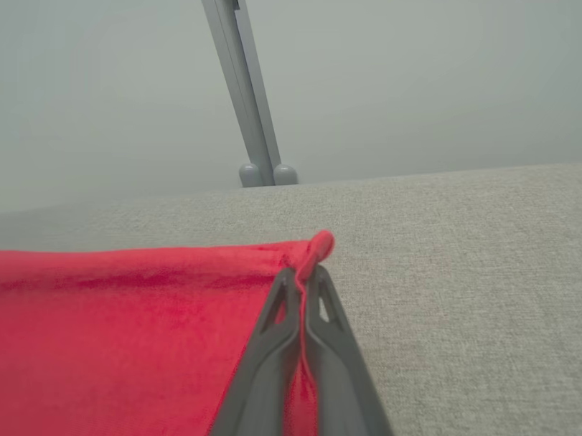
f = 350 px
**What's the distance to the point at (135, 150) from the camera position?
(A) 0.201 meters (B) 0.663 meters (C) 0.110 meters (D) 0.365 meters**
B

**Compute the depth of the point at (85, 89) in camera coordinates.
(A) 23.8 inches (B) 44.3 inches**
A

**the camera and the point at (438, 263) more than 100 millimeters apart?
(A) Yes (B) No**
A

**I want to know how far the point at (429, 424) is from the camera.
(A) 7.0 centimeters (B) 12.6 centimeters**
B

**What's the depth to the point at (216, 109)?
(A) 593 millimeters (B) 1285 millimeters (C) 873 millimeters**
A

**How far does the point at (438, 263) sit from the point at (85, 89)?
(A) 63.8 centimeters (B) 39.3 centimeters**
A

